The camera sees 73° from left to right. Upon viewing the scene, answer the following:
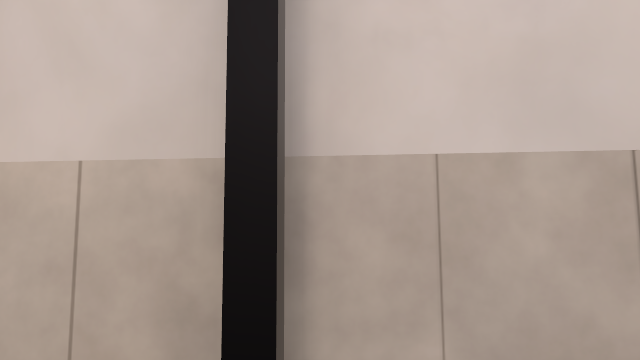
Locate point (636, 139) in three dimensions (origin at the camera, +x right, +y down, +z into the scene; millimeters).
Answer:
(409, -52, 564)

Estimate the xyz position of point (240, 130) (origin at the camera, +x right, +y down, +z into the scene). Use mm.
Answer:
(-90, -56, 495)

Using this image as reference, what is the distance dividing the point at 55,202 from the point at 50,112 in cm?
13.2

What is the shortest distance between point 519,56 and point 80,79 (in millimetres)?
621

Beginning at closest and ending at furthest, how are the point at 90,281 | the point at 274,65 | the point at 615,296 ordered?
the point at 274,65 → the point at 615,296 → the point at 90,281

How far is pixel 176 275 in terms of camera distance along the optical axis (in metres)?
0.59

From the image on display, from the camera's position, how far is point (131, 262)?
60.1 centimetres

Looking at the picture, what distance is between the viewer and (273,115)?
49.4 centimetres

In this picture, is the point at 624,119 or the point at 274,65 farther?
the point at 624,119

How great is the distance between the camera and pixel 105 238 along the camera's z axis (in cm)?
60.8

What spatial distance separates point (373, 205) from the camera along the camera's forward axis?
1.911 feet

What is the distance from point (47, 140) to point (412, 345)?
0.58 metres

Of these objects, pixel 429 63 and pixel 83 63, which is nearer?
pixel 429 63

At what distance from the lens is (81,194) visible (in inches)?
24.34

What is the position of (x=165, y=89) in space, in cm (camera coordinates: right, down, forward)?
(-22.1, -13.0, 62.5)

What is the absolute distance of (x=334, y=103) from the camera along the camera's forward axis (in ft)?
1.98

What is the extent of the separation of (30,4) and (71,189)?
0.961 feet

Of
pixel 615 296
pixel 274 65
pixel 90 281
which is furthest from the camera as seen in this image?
pixel 90 281

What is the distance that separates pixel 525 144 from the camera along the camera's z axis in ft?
1.89

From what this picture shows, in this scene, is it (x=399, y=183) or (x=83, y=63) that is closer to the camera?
(x=399, y=183)

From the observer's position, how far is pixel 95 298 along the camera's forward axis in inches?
23.63

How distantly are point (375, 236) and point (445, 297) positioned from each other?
0.12 meters

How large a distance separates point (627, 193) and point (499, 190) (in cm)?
15.9
